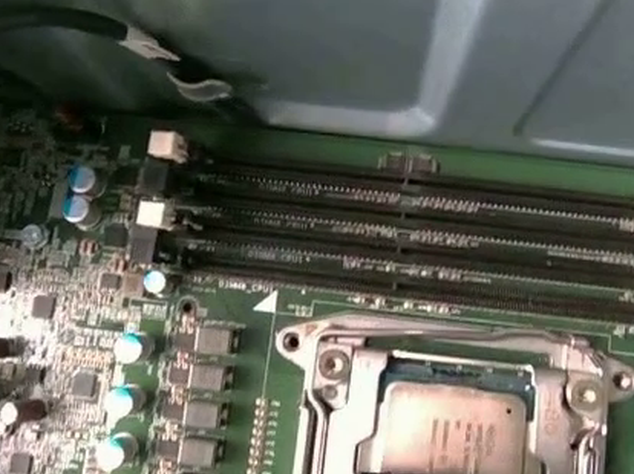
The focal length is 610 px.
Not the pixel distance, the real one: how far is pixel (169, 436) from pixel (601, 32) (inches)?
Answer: 5.9 in
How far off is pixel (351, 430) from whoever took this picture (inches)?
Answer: 6.4 in
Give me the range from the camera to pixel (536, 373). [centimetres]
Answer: 16.2 cm
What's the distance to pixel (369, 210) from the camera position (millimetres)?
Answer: 178 mm
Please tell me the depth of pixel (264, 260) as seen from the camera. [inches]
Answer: 7.0 in
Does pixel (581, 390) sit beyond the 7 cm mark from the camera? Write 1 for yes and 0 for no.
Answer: 1
